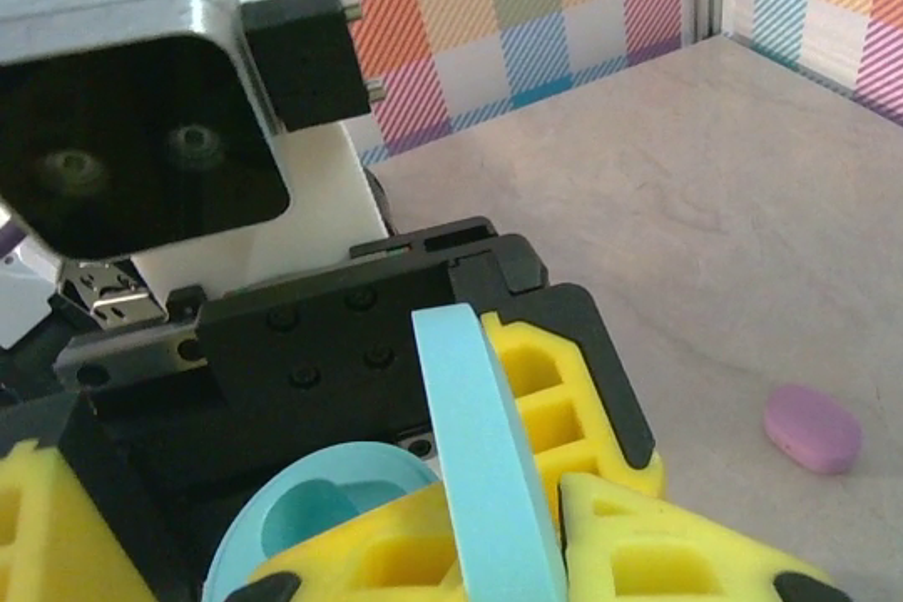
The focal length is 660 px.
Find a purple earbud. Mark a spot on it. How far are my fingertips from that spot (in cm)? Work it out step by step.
Where the fingertips would meet: pixel (537, 504), depth ≈ 9.3 cm
Purple earbud: pixel (816, 427), depth ≈ 39.9 cm
Ahead = object depth - fingertip depth = 39.9 - 9.3 = 30.6 cm
Right of the fingertips ≈ 17.5 cm
Down from the fingertips ≈ 6.9 cm
Total distance = sqrt(ahead^2 + right^2 + down^2) = sqrt(30.6^2 + 17.5^2 + 6.9^2) = 35.9 cm
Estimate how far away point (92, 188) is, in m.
0.100
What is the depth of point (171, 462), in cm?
14.0
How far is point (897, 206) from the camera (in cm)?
56.6
